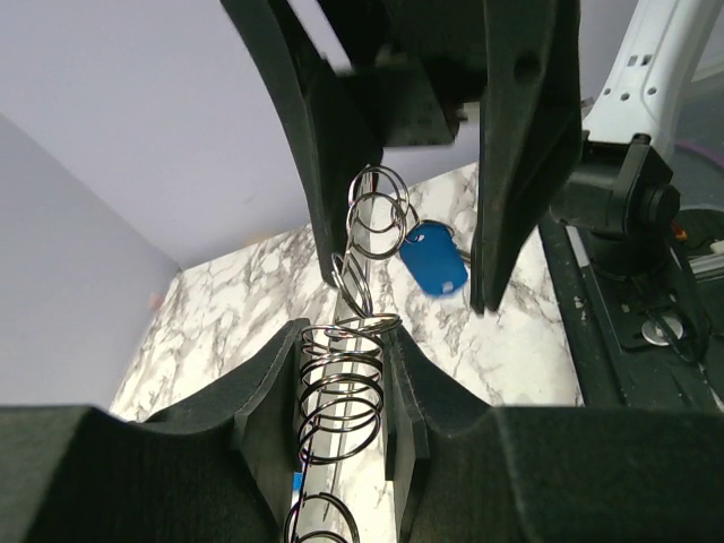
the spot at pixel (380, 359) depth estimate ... 13.3 centimetres.
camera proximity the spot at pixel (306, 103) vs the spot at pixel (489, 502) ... The spot at pixel (489, 502).
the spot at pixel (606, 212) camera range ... 34.8 centimetres.
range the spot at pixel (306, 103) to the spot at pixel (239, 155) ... 61.9 centimetres.
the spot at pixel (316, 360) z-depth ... 13.2 centimetres.
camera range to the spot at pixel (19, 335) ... 64.7 centimetres.
